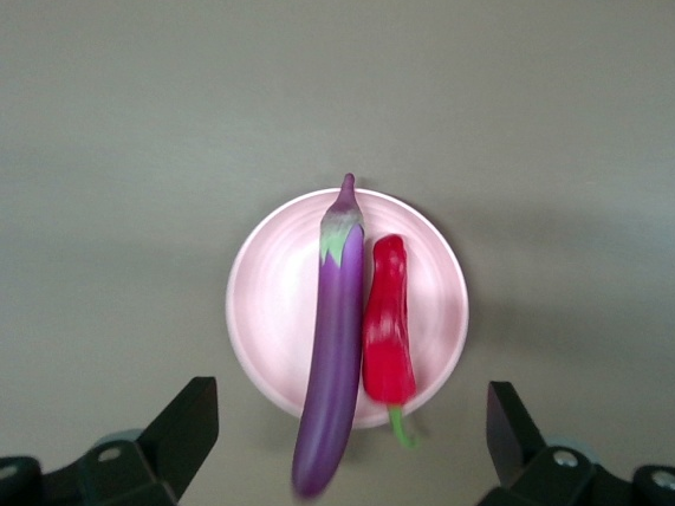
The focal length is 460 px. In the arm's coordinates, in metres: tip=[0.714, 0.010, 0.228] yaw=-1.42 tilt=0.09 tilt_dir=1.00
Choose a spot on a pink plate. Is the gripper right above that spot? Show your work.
Pink plate: at (272, 291)
Spot straight below the gripper: (385, 307)
Gap right in the picture ≈ -0.101 m
Gap up in the picture ≈ 0.007 m
Picture right, in the arm's axes = (cos(yaw), sin(yaw)) = (cos(-1.42), sin(-1.42)) = (0.150, -0.989)
Picture up, in the arm's axes = (-sin(yaw), cos(yaw)) = (0.989, 0.150)
Move = gap right × picture right + gap up × picture up = -0.101 × (0.150, -0.989) + 0.007 × (0.989, 0.150) = (-0.008, 0.101) m
Goal = tip + move = (0.714, 0.010) + (-0.008, 0.101) = (0.706, 0.111) m
Length of the move = √((-0.008)² + 0.101²) = 0.101 m
Lined up (within 0.02 m)? 0.101 ≥ 0.02, so no
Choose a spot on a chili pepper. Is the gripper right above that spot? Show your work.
Chili pepper: at (390, 386)
Spot straight below the gripper: (385, 307)
Gap right in the picture ≈ 0.003 m
Gap up in the picture ≈ -0.061 m
Picture right, in the arm's axes = (cos(yaw), sin(yaw)) = (cos(-1.42), sin(-1.42)) = (0.150, -0.989)
Picture up, in the arm's axes = (-sin(yaw), cos(yaw)) = (0.989, 0.150)
Move = gap right × picture right + gap up × picture up = 0.003 × (0.150, -0.989) + (-0.061) × (0.989, 0.150) = (-0.060, -0.012) m
Goal = tip + move = (0.714, 0.010) + (-0.060, -0.012) = (0.654, -0.002) m
Length of the move = √((-0.060)² + (-0.012)²) = 0.061 m
Lined up (within 0.02 m)? 0.061 ≥ 0.02, so no
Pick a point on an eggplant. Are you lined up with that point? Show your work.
Eggplant: at (326, 419)
Spot straight below the gripper: (385, 307)
Gap right in the picture ≈ -0.045 m
Gap up in the picture ≈ -0.080 m
Picture right, in the arm's axes = (cos(yaw), sin(yaw)) = (cos(-1.42), sin(-1.42)) = (0.150, -0.989)
Picture up, in the arm's axes = (-sin(yaw), cos(yaw)) = (0.989, 0.150)
Move = gap right × picture right + gap up × picture up = -0.045 × (0.150, -0.989) + (-0.080) × (0.989, 0.150) = (-0.086, 0.033) m
Goal = tip + move = (0.714, 0.010) + (-0.086, 0.033) = (0.628, 0.043) m
Length of the move = √((-0.086)² + 0.033²) = 0.092 m
Lined up (within 0.02 m)? 0.092 ≥ 0.02, so no
